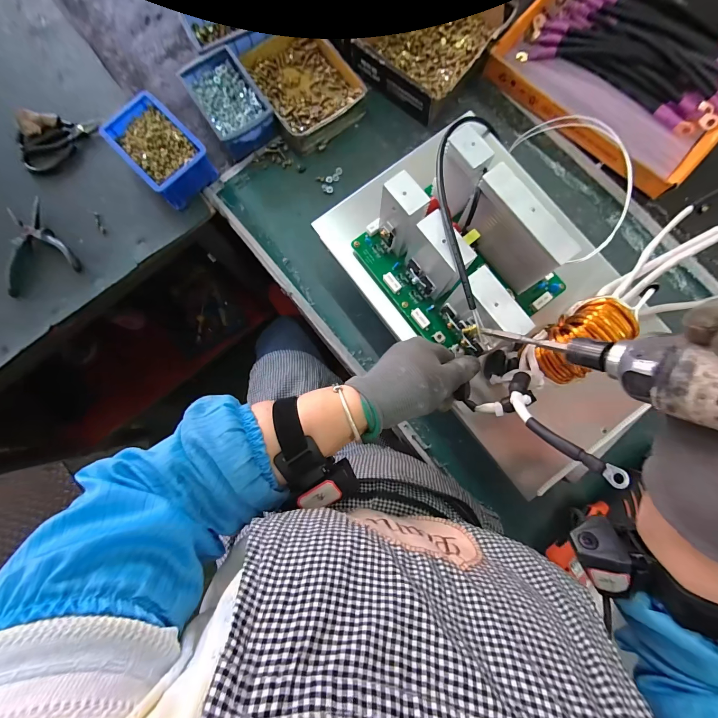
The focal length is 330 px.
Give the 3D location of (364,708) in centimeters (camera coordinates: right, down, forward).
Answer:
(0.2, 14.5, 13.6)

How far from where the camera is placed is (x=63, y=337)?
21.68 inches

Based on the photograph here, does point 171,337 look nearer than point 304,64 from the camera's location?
No

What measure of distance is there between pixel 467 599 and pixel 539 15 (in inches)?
31.67

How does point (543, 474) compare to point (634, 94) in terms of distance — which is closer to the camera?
point (543, 474)

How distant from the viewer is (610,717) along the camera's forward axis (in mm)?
161

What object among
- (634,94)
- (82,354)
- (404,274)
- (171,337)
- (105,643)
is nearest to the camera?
(105,643)

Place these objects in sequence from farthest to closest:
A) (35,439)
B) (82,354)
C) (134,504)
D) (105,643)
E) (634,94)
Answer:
(82,354) > (35,439) > (634,94) > (134,504) > (105,643)

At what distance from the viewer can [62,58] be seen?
0.574 m

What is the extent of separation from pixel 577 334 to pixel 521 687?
23.9 cm

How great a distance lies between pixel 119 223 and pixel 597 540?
2.374ft

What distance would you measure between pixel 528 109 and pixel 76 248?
2.486 ft

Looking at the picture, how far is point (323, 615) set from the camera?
0.162 metres

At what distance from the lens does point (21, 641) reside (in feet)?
0.459

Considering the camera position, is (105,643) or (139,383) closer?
(105,643)

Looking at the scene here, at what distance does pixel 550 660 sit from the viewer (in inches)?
7.00

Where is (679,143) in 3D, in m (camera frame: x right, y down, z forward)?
(0.491, -0.330, 0.501)

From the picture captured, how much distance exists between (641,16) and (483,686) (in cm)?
85.2

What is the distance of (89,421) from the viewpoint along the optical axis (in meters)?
1.061

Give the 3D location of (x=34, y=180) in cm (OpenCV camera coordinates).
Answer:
(-53.5, -29.5, 53.7)

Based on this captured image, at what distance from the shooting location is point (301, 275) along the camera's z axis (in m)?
0.509

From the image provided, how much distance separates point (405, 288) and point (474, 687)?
0.318 metres

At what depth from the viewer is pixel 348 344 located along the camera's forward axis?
0.492m
